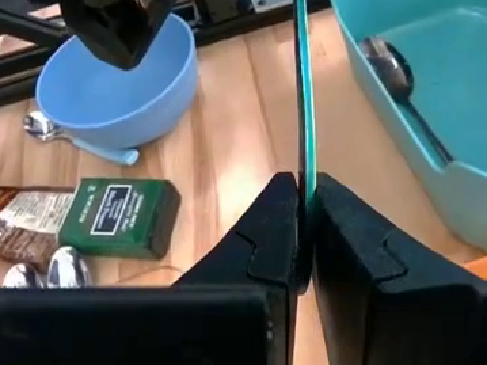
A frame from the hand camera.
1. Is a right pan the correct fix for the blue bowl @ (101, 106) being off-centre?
no
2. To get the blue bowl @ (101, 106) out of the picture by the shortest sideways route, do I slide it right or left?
left
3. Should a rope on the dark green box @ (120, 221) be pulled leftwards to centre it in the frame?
no
